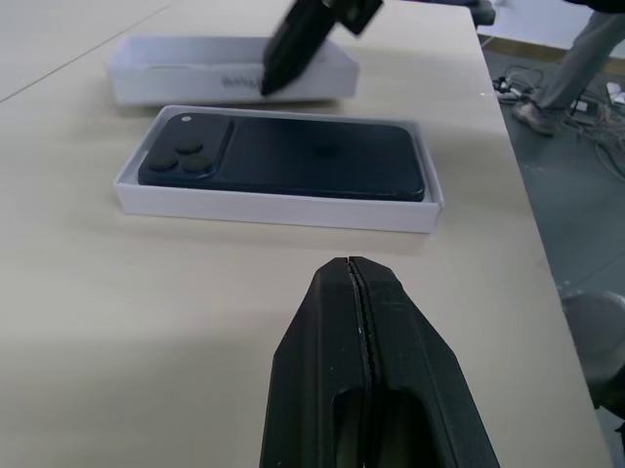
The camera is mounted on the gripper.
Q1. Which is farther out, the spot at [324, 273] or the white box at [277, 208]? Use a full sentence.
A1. When the spot at [324, 273] and the white box at [277, 208] are compared by camera distance, the farther is the white box at [277, 208].

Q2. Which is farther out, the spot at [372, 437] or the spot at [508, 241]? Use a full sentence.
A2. When the spot at [372, 437] and the spot at [508, 241] are compared by camera distance, the farther is the spot at [508, 241].

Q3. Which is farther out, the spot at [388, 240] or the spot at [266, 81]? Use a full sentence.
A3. When the spot at [388, 240] and the spot at [266, 81] are compared by camera distance, the farther is the spot at [266, 81].

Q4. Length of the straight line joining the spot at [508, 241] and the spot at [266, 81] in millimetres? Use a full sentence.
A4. distance from the spot at [508, 241] to the spot at [266, 81] is roughly 169 millimetres

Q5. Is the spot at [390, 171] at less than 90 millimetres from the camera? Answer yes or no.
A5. no

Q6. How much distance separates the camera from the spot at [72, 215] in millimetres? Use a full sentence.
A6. The camera's distance to the spot at [72, 215] comes out to 188 millimetres.

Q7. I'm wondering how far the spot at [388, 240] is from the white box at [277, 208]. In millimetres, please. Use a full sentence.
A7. Measured point to point, the white box at [277, 208] and the spot at [388, 240] are 55 millimetres apart.

